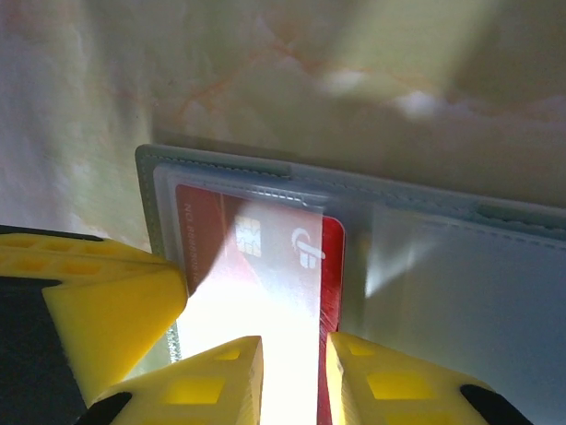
Q: Compute the depth of the red card located at <258, 233> in camera coordinates.
[1] 9.4 centimeters
[2] 16.0 centimeters
A: [1]
Q: What depth would a depth sensor at the camera report for point <249, 196>?
[1] 36.7 centimeters
[2] 18.4 centimeters
[3] 73.0 centimeters
[4] 9.3 centimeters
A: [4]
Q: How far does point <404, 258> lie from the point of view of this shot?
[1] 2.5 centimeters
[2] 4.4 centimeters
[3] 7.6 centimeters
[4] 1.4 centimeters
A: [3]
Q: Has point <51, 135> got more than 7 centimeters of space between it and the camera?
[1] Yes
[2] No
A: [1]
